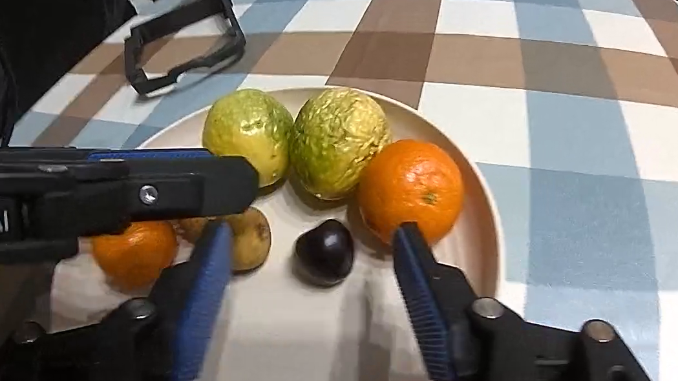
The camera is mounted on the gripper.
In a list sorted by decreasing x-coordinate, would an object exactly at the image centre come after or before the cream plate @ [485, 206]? After.
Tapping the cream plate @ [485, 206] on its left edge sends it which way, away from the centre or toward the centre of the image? Away from the centre.
